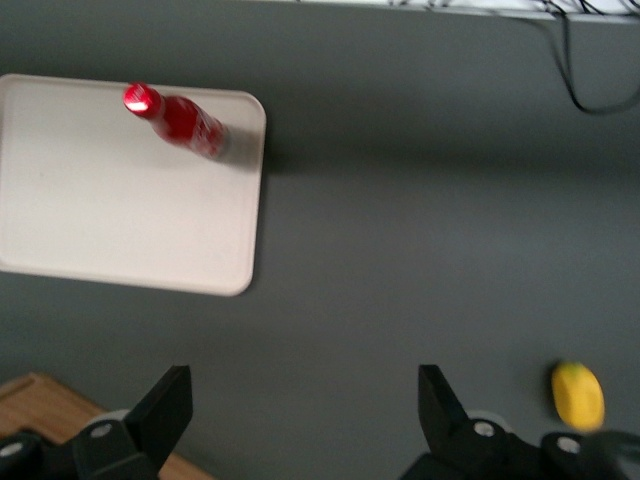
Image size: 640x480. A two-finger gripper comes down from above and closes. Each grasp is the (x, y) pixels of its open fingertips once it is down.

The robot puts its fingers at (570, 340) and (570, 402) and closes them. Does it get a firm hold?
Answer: No

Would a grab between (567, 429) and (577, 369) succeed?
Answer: No

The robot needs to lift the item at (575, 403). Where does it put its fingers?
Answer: [[541, 405], [603, 395]]

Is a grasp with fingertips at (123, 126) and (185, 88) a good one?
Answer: Yes

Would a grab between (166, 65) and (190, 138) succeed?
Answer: No

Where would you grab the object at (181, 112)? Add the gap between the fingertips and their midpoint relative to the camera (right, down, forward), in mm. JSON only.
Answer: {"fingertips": [[150, 137], [177, 92]], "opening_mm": 50, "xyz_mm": [-153, -120, 366]}

